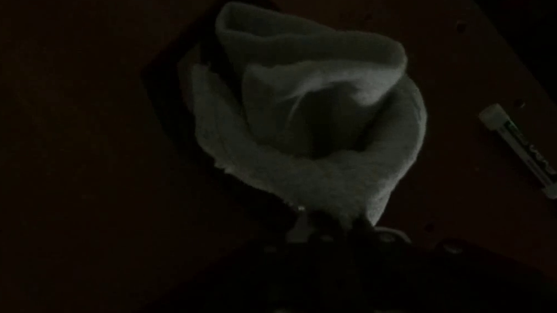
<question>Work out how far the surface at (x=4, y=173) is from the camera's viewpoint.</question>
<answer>Roughly 34.1 centimeters.</answer>
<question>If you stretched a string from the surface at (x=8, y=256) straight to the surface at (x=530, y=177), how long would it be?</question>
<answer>The distance is about 45.5 centimeters.</answer>
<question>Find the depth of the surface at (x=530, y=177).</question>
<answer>Its depth is about 35.7 centimeters.</answer>
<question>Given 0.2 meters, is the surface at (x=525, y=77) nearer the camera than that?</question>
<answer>no</answer>
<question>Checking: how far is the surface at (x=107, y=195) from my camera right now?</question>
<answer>About 34.3 centimeters from the camera.</answer>
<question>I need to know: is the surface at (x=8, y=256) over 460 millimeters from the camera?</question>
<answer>no</answer>
